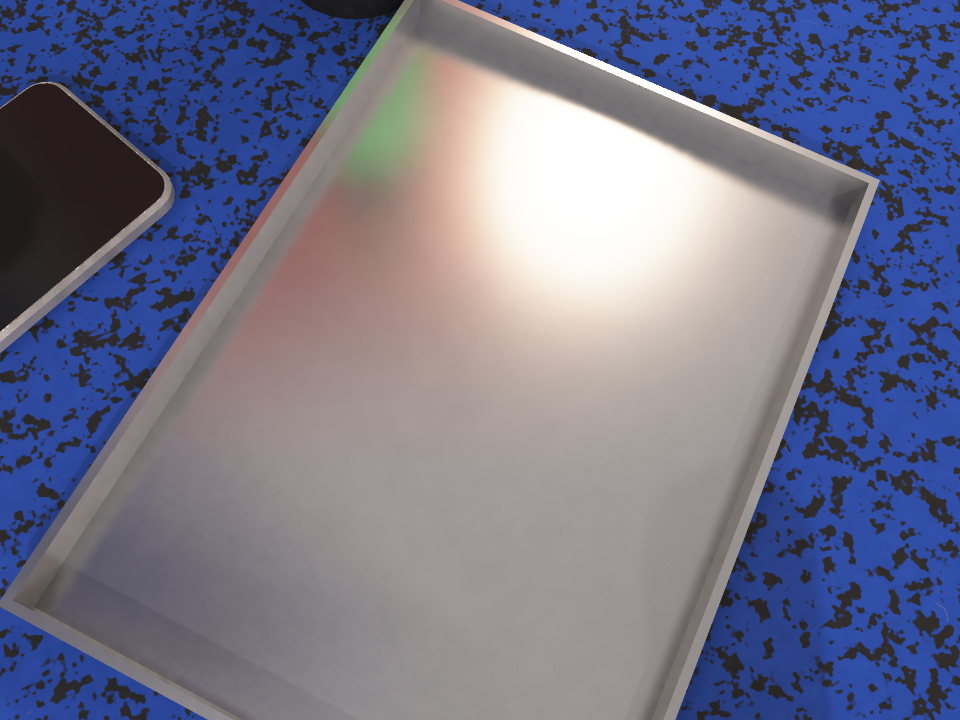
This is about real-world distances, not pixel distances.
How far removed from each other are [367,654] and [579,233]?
16.2cm

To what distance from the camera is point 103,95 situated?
0.356 m

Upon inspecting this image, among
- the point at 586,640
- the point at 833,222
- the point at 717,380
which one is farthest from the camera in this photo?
the point at 833,222

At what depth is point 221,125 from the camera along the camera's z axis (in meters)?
0.354

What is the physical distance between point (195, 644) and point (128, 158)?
0.561ft

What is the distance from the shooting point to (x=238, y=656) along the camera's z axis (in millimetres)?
282

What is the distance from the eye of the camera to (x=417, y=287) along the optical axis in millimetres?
330

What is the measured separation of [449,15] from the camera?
364 millimetres

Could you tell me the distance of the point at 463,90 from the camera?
0.362 meters

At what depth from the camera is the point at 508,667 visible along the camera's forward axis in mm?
285

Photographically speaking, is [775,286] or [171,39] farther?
[171,39]

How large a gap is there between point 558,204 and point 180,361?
144 mm

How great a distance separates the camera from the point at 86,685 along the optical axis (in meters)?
0.280

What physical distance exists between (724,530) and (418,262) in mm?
138

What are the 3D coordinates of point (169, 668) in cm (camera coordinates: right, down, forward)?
(-9.2, 9.1, 28.0)

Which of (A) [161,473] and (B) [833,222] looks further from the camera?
(B) [833,222]

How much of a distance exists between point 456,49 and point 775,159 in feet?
0.424

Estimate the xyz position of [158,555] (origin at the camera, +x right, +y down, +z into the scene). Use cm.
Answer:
(-9.9, 6.0, 29.2)

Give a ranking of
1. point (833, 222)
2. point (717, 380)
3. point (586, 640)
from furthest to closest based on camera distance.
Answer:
point (833, 222), point (717, 380), point (586, 640)

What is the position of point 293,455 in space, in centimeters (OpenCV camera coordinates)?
(-6.0, 3.1, 30.6)

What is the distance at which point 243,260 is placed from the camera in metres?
0.316

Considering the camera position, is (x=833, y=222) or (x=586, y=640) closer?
(x=586, y=640)

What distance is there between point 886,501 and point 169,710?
0.776ft
